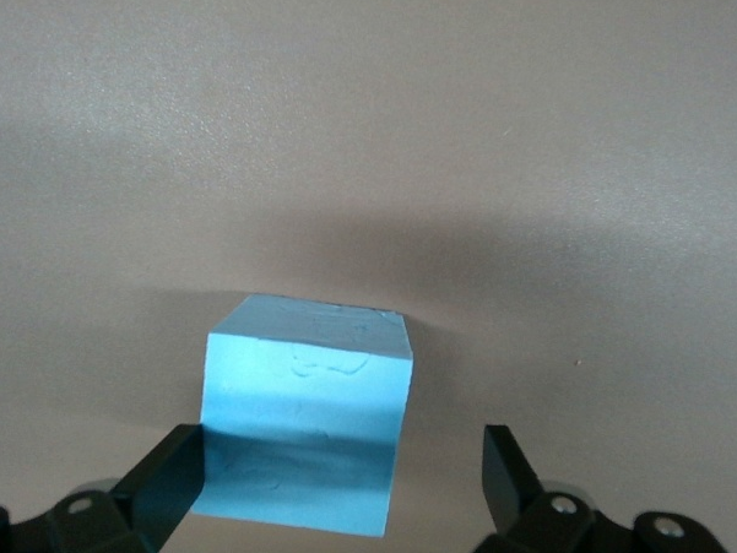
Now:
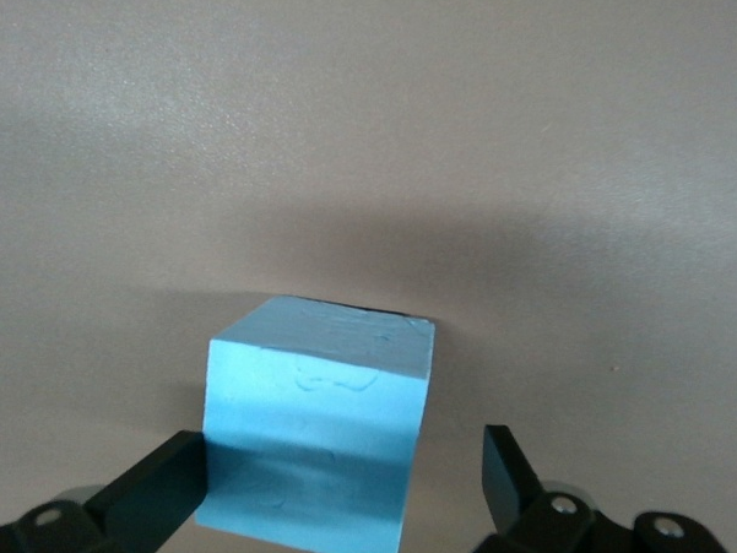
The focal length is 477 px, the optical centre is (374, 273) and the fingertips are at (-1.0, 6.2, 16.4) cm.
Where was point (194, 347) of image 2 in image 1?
[172, 344]
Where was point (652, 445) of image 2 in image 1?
[616, 436]
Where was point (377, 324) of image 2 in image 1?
[352, 316]
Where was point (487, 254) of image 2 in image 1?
[453, 253]
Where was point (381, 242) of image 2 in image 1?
[351, 241]
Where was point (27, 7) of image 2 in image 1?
[8, 19]
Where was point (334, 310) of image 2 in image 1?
[310, 306]
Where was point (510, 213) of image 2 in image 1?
[474, 214]
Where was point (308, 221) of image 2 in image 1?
[280, 222]
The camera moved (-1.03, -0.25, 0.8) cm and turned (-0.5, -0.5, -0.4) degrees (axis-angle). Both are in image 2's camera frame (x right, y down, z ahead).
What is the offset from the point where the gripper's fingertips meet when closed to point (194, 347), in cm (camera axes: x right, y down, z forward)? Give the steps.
In image 1: (172, 344)
Lens distortion: small
With the camera's turn undone = (172, 344) rotated by (0.5, 0.5, 0.4) degrees = (177, 338)
Shift in x = 177 - 194 = -17 px
Pixels from centre = 177 - 374 = -197 px
Depth = (focal length * move right - pixels from centre * move ahead) / shift = (477 * (-1.03) - (-197) * 0.8) / (-17) = (-491.31 - (-157.6)) / (-17) = -333.71 / (-17) = 19.6 cm
Right of the camera = (x - centre x) * depth / focal length = (194 - 374) * 19.6 / 477 = -7.4 cm
Down from the camera = (y - centre y) * depth / focal length = (347 - 273) * 19.6 / 477 = 3.0 cm
Offset = (right, down, depth) - fingertips = (-7.4, 3.0, 19.6) - (-1.0, 6.2, 16.4) = (-6.4, -3.2, 3.2) cm
If I closed now, would that point be between the fingertips? no
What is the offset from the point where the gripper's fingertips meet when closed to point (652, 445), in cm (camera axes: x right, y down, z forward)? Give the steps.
In image 1: (616, 436)
Lens distortion: small
With the camera's turn undone = (616, 436) rotated by (0.5, 0.5, 0.4) degrees = (619, 434)
Shift in x = 619 - 652 = -33 px
Pixels from centre = 619 - 374 = 245 px
Depth = (focal length * move right - pixels from centre * move ahead) / shift = (477 * (-1.03) - 245 * 0.8) / (-33) = (-491.31 - 196) / (-33) = -687.31 / (-33) = 20.8 cm
Right of the camera ~ 12.3 cm
Down from the camera ~ 7.6 cm
Offset = (right, down, depth) - fingertips = (12.3, 7.6, 20.8) - (-1.0, 6.2, 16.4) = (13.3, 1.4, 4.4) cm
If I closed now, would that point be between the fingertips? no
